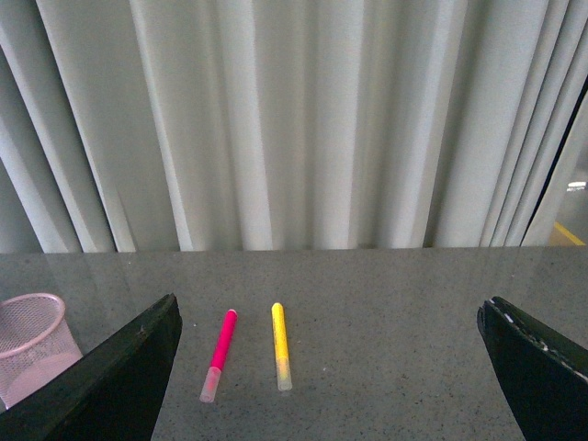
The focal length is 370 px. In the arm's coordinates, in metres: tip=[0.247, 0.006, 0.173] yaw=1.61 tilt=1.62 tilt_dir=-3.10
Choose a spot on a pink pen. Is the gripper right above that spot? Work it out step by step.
Pink pen: pixel (221, 353)
Where the gripper would land: below the image
Gap right in the image ≈ -0.105 m
Gap up in the image ≈ 0.245 m
Image right, in the arm's axes = (cos(yaw), sin(yaw)) = (cos(1.61), sin(1.61)) = (-0.039, 0.999)
Image up, in the arm's axes = (-sin(yaw), cos(yaw)) = (-0.999, -0.039)
Move = gap right * image right + gap up * image up = -0.105 * (-0.039, 0.999) + 0.245 * (-0.999, -0.039) = (-0.241, -0.114) m
New position = tip + move = (0.247, 0.006) + (-0.241, -0.114) = (0.006, -0.108) m
Length of the move = sqrt((-0.241)^2 + (-0.114)^2) = 0.267 m
Lined up (within 0.02 m)? 0.267 >= 0.02, so no
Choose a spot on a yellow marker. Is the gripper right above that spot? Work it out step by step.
Yellow marker: pixel (280, 353)
Where the gripper would land: below the image
Gap right in the image ≈ -0.033 m
Gap up in the image ≈ 0.243 m
Image right, in the arm's axes = (cos(yaw), sin(yaw)) = (cos(1.61), sin(1.61)) = (-0.039, 0.999)
Image up, in the arm's axes = (-sin(yaw), cos(yaw)) = (-0.999, -0.039)
Move = gap right * image right + gap up * image up = -0.033 * (-0.039, 0.999) + 0.243 * (-0.999, -0.039) = (-0.241, -0.042) m
New position = tip + move = (0.247, 0.006) + (-0.241, -0.042) = (0.006, -0.036) m
Length of the move = sqrt((-0.241)^2 + (-0.042)^2) = 0.245 m
Lined up (within 0.02 m)? 0.245 >= 0.02, so no
